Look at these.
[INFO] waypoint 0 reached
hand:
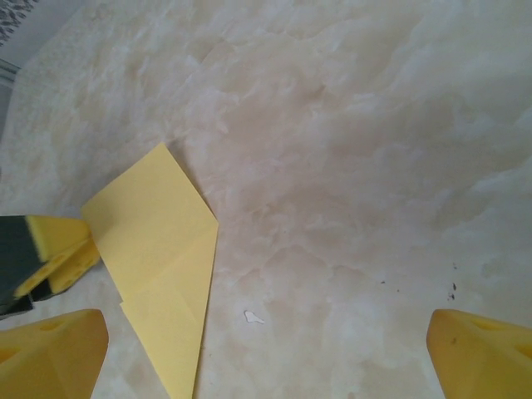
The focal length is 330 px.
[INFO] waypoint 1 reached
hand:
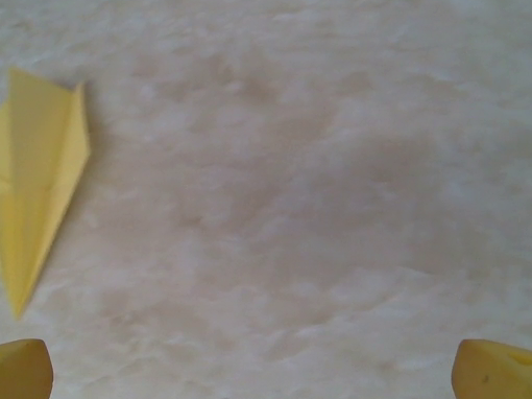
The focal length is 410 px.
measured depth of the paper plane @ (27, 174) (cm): 31.3
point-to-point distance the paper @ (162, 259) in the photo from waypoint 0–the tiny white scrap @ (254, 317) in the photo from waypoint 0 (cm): 9.4
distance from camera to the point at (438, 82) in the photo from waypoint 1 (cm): 35.2
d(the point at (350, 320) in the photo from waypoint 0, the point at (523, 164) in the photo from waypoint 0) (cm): 10.9
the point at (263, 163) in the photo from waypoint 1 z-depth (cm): 33.3
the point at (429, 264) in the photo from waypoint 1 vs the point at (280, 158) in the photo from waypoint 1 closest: point at (429, 264) in the photo from waypoint 1
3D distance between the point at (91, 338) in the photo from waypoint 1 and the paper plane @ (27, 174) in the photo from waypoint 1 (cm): 13.7
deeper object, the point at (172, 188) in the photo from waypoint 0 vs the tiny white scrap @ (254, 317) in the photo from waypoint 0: point at (172, 188) in the photo from waypoint 0
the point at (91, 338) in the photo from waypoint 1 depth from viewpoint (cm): 28.4
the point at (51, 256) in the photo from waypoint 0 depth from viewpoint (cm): 22.1
